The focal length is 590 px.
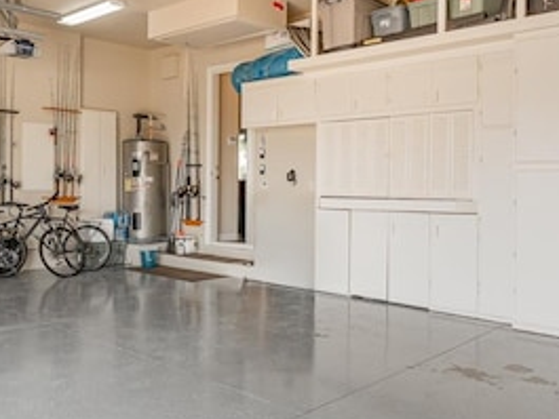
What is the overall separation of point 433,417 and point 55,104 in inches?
269

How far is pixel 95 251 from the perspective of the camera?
8.08 m

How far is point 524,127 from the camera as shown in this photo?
492 centimetres

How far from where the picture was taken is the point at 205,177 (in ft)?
27.8

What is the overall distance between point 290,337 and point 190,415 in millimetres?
1686

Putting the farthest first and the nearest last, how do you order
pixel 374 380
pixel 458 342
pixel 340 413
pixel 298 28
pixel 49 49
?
pixel 49 49, pixel 298 28, pixel 458 342, pixel 374 380, pixel 340 413

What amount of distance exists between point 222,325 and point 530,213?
273 cm

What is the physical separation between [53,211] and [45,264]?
2.41 ft

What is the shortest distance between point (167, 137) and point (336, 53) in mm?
3808

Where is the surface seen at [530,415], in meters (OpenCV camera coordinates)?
(1.33, 1.09, 3.20)

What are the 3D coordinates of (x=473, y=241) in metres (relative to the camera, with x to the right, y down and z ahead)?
(1.76, 0.28, 5.41)

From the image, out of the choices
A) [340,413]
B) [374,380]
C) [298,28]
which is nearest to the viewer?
[340,413]

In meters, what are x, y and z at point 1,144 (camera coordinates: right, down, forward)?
(-3.63, -0.86, 7.59)

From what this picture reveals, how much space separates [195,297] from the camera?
6.23 m

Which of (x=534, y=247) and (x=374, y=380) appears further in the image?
(x=534, y=247)

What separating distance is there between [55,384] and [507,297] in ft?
12.2

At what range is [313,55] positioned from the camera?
20.5 feet

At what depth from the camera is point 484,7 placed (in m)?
5.08

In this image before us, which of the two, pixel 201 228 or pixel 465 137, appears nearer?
pixel 465 137

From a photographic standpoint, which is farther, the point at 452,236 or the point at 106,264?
the point at 106,264

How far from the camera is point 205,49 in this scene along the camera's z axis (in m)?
8.35

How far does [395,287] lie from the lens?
19.6 feet

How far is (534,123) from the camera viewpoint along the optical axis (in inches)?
191
